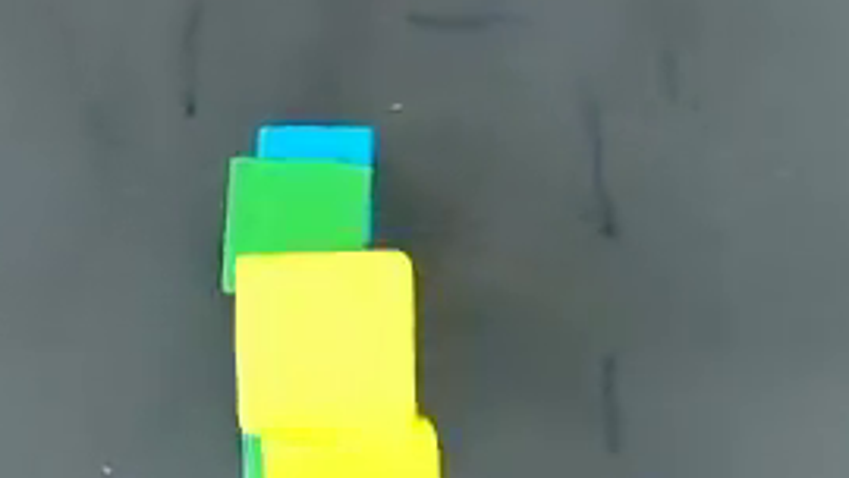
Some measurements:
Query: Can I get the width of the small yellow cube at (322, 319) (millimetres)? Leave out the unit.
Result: 29
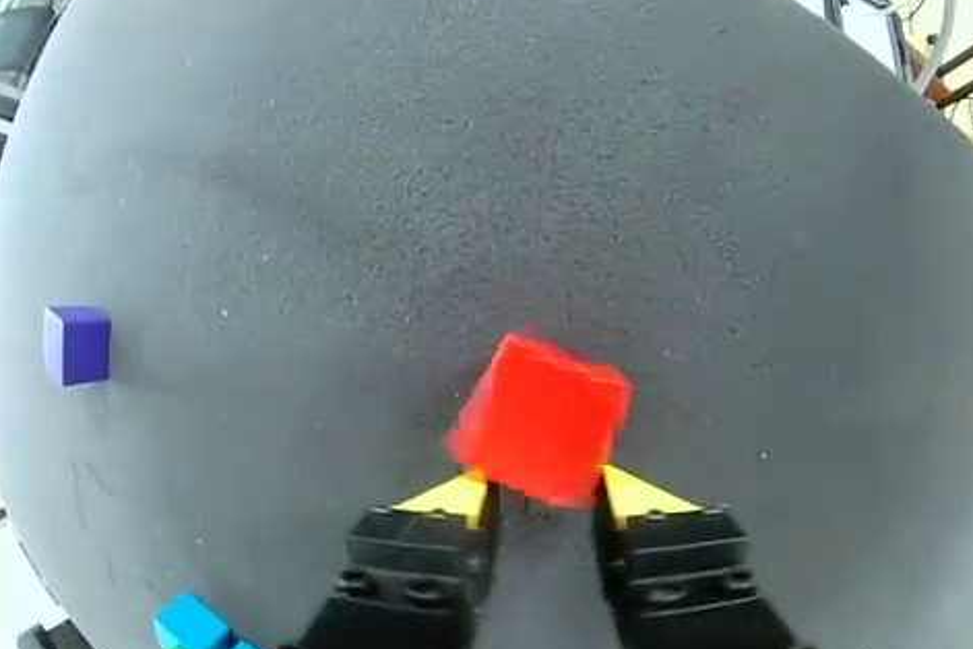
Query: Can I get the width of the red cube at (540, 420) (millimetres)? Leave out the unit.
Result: 32
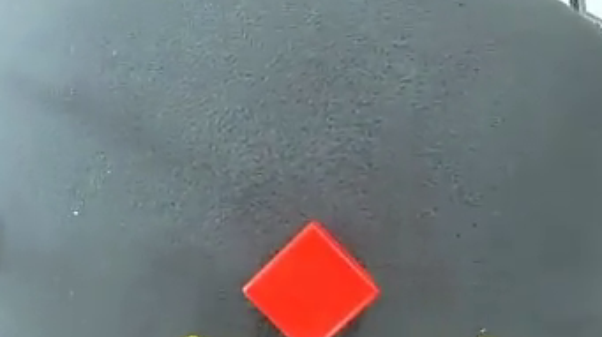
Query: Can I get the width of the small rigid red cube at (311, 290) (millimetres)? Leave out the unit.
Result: 31
